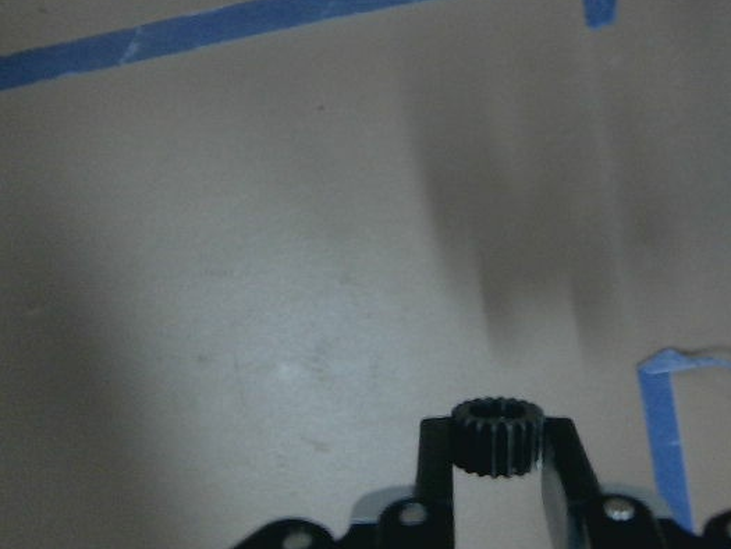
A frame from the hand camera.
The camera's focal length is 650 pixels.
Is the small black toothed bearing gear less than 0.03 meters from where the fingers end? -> yes
